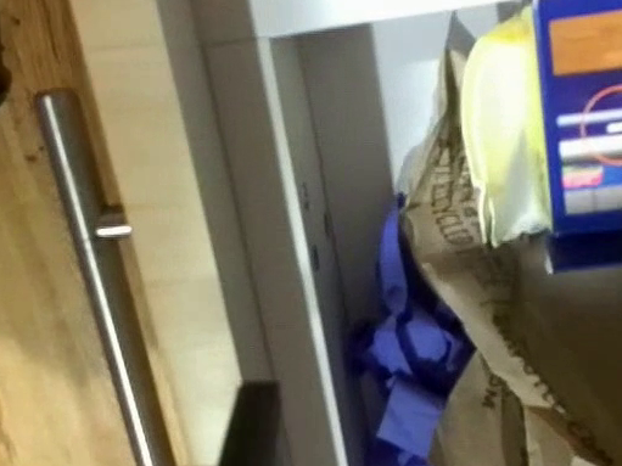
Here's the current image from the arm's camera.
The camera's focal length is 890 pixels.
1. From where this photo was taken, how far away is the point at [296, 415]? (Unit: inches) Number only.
9.8
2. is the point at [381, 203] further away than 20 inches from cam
no
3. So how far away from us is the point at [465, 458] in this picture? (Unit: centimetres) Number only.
25.8
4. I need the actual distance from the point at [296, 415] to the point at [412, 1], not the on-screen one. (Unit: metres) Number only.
0.115
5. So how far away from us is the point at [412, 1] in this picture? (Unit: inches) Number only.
8.4
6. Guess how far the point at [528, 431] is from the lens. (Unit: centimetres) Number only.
25.3
